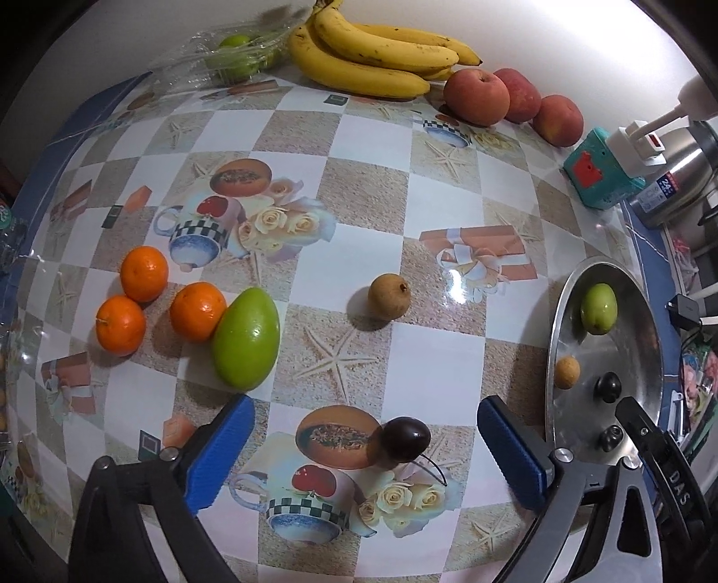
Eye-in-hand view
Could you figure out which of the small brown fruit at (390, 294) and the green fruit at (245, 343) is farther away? The small brown fruit
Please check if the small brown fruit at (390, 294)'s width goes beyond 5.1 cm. No
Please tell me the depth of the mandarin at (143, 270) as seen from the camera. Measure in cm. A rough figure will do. 13 cm
